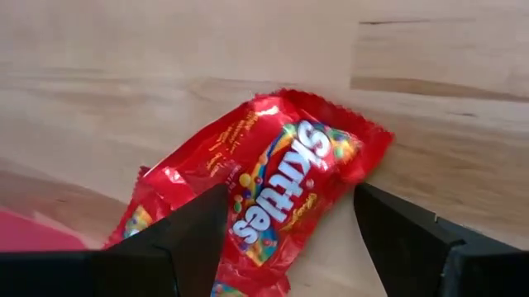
relative position of the top packet at column 276, row 186 wrt fingertips in gripper coords
I need it in cm. Count right and down and forward as positive.
Answer:
[-0.8, -0.6, -0.5]
